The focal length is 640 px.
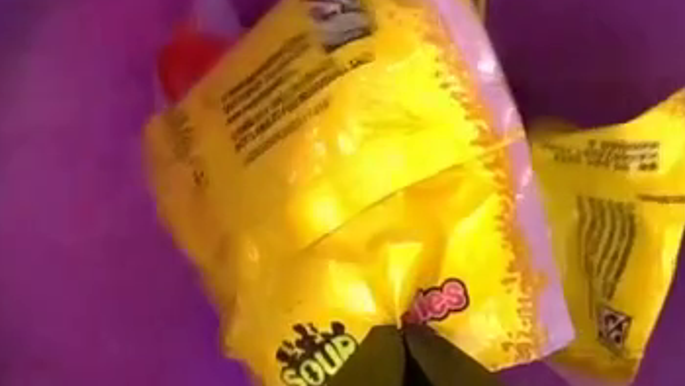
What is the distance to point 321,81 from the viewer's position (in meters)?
0.11

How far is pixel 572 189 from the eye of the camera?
5.33 inches

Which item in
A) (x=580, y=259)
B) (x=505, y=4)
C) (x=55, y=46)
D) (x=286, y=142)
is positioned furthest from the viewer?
(x=505, y=4)

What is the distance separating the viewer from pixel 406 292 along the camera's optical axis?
0.354 ft

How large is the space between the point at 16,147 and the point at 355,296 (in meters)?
0.06

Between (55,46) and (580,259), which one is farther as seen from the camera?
(580,259)

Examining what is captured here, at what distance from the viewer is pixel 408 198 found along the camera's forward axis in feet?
0.36

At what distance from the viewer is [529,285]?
0.11 metres

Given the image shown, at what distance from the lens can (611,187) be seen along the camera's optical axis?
0.428 feet

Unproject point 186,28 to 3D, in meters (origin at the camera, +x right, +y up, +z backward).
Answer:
(-0.031, 0.032, -0.129)

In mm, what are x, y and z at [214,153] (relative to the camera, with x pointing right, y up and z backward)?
(-25, 7, -123)

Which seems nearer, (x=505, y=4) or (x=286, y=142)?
(x=286, y=142)

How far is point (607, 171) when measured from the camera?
0.13m

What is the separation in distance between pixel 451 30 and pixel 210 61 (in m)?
0.05

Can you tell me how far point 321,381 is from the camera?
11.4 centimetres

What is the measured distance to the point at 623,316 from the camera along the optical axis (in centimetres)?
13.1

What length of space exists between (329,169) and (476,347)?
0.04 m

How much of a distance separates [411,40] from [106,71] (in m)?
0.05

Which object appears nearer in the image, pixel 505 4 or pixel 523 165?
pixel 523 165

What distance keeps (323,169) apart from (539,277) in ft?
0.14

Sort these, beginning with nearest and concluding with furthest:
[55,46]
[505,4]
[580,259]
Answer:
1. [55,46]
2. [580,259]
3. [505,4]

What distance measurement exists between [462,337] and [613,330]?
44 mm

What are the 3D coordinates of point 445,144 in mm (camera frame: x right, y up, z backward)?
(17, 8, -108)
